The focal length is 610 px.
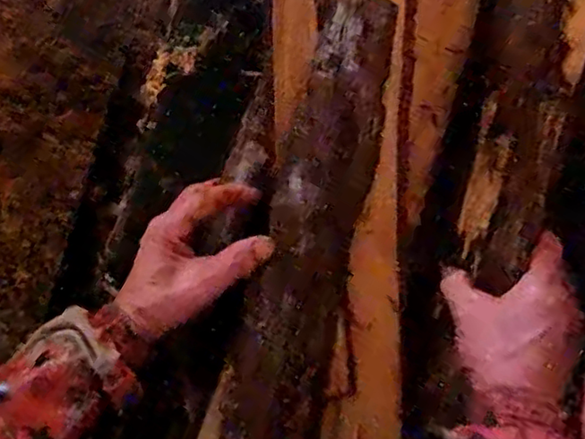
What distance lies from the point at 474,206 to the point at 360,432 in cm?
20.5

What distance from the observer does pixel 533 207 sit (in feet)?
1.752

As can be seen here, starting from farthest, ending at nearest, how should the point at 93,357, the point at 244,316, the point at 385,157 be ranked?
the point at 385,157 > the point at 244,316 > the point at 93,357

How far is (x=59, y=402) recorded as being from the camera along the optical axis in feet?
1.286

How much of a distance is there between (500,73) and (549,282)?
19.5 cm

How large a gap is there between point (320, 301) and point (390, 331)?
6.6 centimetres

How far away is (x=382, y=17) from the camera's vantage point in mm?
519

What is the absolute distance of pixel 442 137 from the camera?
1.802 ft

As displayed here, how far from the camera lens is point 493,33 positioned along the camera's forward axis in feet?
1.914

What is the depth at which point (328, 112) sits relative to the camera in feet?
1.609

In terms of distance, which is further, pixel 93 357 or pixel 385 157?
pixel 385 157

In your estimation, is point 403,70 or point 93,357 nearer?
point 93,357

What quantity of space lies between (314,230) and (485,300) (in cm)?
13.0

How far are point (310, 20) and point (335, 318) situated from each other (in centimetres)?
23.8

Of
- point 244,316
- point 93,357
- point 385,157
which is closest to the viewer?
point 93,357

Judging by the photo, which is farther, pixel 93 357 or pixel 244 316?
pixel 244 316

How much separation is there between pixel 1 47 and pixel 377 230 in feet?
3.754

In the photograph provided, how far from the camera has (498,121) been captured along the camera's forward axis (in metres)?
0.564

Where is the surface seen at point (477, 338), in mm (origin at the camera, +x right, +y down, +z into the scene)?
(121, 79, 471)

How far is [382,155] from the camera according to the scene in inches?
20.23

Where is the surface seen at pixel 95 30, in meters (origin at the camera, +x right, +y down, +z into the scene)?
(-0.492, -0.475, 1.421)

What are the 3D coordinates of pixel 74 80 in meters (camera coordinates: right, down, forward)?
(-0.506, -0.325, 1.321)

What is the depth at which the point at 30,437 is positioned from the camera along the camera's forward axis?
0.378 meters
